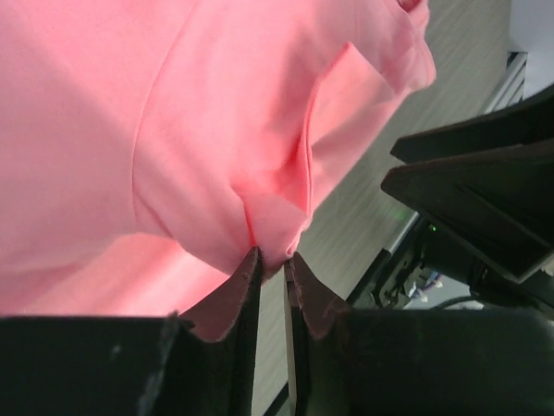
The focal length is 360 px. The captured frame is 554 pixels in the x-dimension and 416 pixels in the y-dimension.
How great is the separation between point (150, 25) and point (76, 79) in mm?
35

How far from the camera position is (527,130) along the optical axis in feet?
0.655

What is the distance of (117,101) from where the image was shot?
5.38 inches

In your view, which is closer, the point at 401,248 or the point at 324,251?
the point at 324,251

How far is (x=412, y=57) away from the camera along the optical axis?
246 mm

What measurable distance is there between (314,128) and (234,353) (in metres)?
0.187

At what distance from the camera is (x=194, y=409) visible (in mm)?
40

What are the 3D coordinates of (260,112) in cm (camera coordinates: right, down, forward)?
(-0.9, -5.0, 19.0)

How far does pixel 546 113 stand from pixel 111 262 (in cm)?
23.3

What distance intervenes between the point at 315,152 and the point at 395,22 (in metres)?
0.107

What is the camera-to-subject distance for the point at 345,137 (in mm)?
241

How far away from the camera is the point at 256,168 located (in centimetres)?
19.6

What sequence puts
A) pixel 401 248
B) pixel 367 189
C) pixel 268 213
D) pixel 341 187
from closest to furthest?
pixel 268 213
pixel 341 187
pixel 367 189
pixel 401 248

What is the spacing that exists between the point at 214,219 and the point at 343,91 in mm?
116

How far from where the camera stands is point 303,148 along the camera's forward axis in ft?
0.689

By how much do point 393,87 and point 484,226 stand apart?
0.119 m

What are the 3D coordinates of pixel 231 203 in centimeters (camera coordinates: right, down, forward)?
(-2.1, -0.2, 17.2)

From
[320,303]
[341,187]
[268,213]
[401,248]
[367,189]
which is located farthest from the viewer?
[401,248]

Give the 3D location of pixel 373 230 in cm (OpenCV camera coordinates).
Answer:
(8.8, 2.1, 33.2)

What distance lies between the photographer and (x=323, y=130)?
22.6cm

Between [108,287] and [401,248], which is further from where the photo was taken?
[401,248]

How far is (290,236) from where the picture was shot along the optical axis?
0.509 feet

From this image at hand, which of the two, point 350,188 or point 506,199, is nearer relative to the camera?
point 506,199
